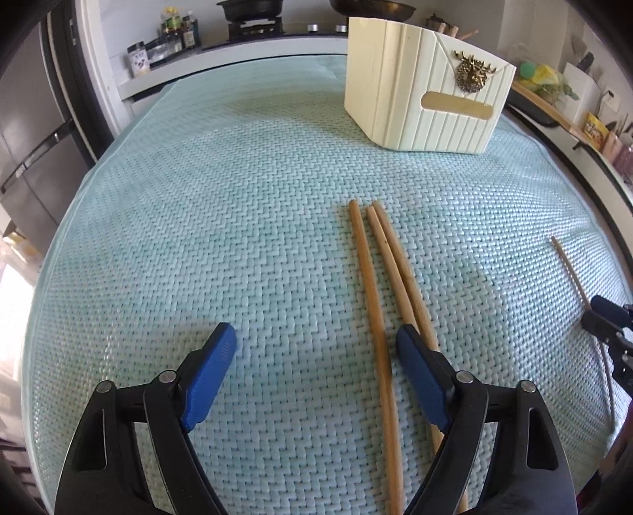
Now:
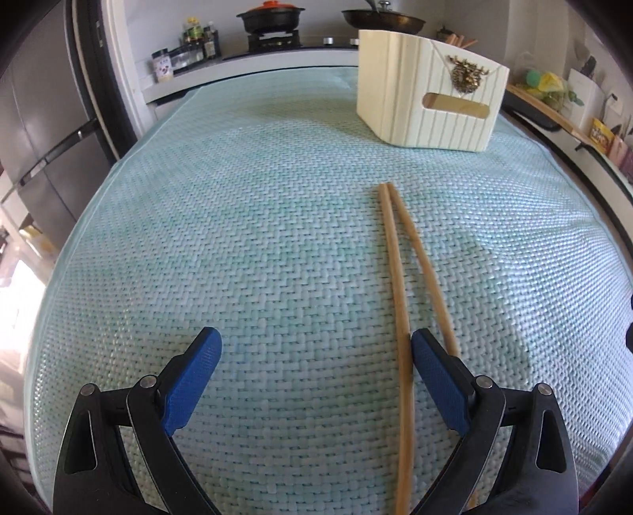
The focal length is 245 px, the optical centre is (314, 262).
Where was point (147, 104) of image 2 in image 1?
[123, 101]
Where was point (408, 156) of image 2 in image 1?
[403, 162]
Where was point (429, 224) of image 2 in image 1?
[429, 251]
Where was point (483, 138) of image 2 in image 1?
[483, 140]
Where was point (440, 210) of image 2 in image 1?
[441, 232]
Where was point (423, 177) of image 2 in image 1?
[421, 190]
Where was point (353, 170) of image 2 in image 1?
[343, 183]
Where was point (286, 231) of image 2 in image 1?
[268, 267]
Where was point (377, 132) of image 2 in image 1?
[368, 133]
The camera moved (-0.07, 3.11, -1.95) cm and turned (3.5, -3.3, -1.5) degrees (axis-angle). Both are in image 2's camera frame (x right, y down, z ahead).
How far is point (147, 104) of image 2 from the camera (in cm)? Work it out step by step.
Match in image 1: (123, 101)
Lens distortion: too large to triangulate
Estimated depth ≈ 50.1 cm
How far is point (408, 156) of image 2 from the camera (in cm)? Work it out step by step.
Match in image 1: (403, 162)
Lens distortion: too large to triangulate
Estimated depth ≈ 21.6 cm
